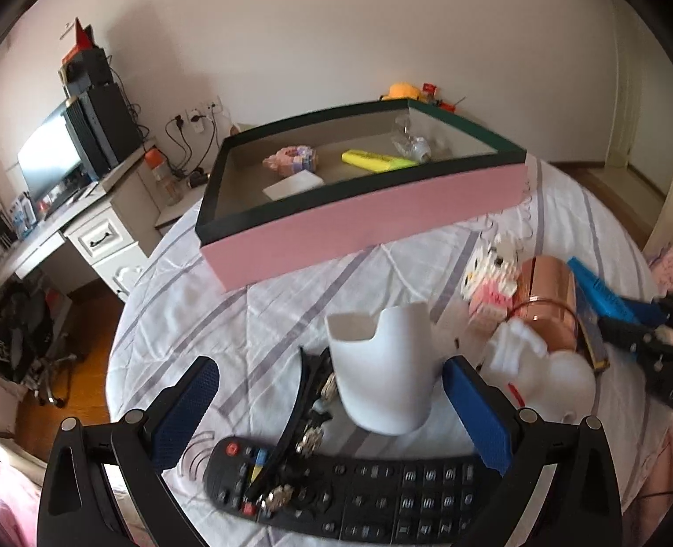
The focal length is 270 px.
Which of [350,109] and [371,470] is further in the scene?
[350,109]

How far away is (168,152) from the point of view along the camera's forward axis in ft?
3.360

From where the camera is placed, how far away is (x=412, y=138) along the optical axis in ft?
0.925

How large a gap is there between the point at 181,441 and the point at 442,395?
11.8cm

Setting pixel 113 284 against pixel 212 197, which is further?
pixel 113 284

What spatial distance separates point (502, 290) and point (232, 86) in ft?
4.178

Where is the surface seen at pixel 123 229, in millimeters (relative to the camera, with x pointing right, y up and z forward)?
(-731, 159, 712)

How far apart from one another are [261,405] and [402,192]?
0.159 metres

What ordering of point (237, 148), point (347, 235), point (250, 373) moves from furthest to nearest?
point (237, 148) > point (347, 235) > point (250, 373)

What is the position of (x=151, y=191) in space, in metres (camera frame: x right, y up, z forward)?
(-0.759, 0.345, 0.896)

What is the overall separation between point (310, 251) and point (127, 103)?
1323 mm

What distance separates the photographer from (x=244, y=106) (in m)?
1.002

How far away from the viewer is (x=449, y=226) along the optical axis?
8.08 inches

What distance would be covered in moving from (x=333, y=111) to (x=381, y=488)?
1.293ft

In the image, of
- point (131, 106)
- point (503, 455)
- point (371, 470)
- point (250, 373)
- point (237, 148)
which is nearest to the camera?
point (503, 455)

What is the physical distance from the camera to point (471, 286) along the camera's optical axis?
0.145 meters

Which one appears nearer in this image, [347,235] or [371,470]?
[371,470]

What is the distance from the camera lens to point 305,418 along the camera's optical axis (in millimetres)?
108

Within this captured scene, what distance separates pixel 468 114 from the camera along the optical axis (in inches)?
48.35

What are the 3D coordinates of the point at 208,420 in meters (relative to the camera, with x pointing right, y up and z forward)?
(-0.072, -0.082, 0.124)

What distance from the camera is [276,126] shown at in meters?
0.320

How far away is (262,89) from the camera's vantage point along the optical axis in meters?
0.969

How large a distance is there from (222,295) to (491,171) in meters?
0.232
